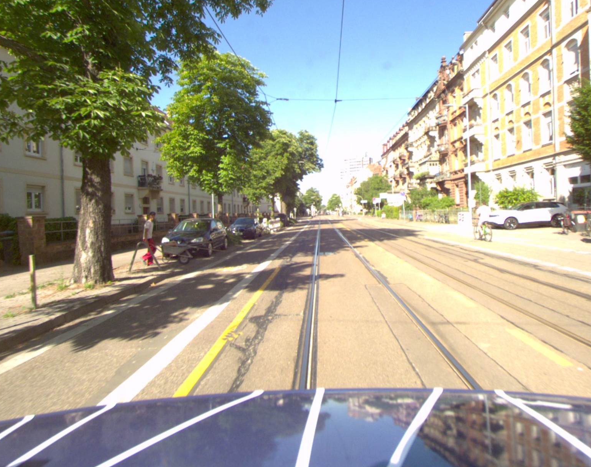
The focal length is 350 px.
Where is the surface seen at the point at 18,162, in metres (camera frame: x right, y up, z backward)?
(-13.76, 3.60, -18.50)

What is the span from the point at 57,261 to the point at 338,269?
9.76 metres

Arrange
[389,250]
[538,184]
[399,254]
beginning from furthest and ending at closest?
1. [538,184]
2. [389,250]
3. [399,254]

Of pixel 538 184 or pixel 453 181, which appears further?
pixel 453 181

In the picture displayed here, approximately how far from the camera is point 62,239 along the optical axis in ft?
44.9

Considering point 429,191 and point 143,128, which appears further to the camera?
point 429,191

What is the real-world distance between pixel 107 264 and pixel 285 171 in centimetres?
3026

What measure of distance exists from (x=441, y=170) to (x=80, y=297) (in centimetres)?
4402

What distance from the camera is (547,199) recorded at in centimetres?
2446

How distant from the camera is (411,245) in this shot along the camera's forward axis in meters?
14.6

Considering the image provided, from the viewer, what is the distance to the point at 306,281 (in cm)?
853

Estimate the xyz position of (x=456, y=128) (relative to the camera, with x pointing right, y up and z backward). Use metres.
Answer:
(20.22, 13.00, -41.14)

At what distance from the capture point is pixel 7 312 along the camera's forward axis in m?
6.74

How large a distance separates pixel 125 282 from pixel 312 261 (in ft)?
17.9

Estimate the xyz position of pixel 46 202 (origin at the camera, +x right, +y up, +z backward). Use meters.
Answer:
(-13.56, 1.76, -20.29)

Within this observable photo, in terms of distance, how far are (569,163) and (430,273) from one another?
828 inches

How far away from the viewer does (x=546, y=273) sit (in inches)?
305

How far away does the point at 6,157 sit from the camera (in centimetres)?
1781

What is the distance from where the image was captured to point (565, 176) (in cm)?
2231

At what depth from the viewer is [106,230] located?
793 centimetres

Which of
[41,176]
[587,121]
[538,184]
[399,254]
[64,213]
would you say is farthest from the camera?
[538,184]

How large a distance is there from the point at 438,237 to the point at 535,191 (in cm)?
1082
